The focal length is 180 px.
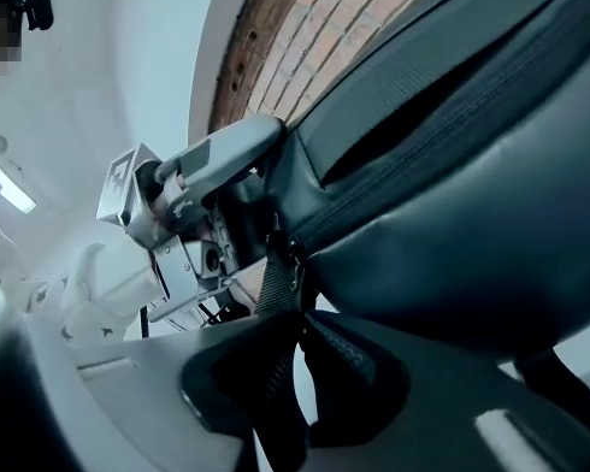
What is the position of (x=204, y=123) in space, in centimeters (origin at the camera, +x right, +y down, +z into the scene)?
(-38.5, -46.2, 63.8)

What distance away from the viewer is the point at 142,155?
13.1 centimetres

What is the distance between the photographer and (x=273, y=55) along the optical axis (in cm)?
36.9

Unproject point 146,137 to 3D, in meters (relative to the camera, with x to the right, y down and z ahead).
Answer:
(-1.028, -0.648, 0.953)

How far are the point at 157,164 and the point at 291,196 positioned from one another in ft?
0.386

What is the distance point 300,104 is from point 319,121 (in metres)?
0.435

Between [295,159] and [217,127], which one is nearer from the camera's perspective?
[295,159]

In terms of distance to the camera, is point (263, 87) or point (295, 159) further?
point (263, 87)

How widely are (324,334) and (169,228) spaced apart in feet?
0.452

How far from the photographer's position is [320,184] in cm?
10.4

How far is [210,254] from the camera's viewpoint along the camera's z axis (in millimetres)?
142

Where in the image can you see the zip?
(464, 119)

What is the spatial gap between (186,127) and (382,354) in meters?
0.853

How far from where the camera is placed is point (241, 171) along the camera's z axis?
0.126 metres

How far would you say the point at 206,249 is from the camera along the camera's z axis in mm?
138

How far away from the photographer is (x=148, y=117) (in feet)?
2.490

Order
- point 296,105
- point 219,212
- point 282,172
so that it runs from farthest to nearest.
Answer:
point 296,105, point 219,212, point 282,172

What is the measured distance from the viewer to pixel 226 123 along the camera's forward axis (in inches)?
25.50
